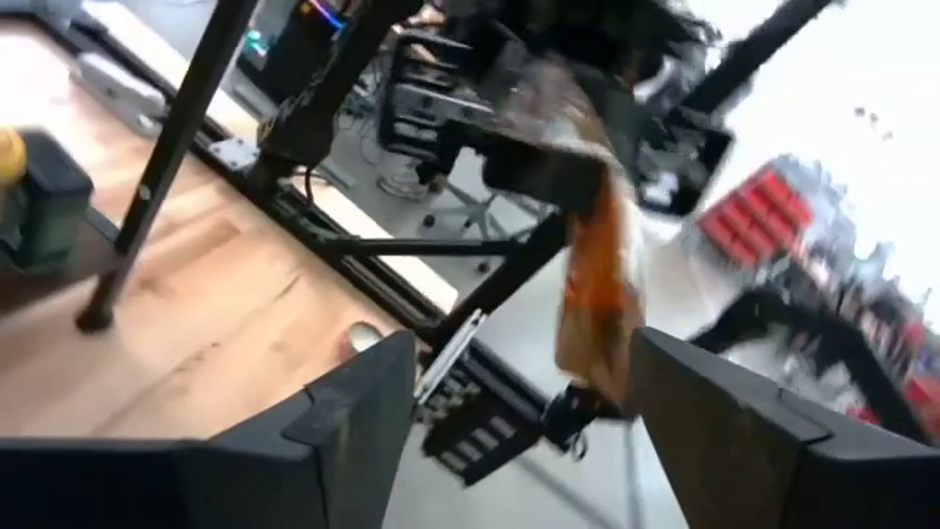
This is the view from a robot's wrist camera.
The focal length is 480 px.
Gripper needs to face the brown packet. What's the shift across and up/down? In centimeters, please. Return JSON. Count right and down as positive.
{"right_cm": 2.3, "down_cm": -4.7}
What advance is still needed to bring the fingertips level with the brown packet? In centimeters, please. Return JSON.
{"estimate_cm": 12.0}
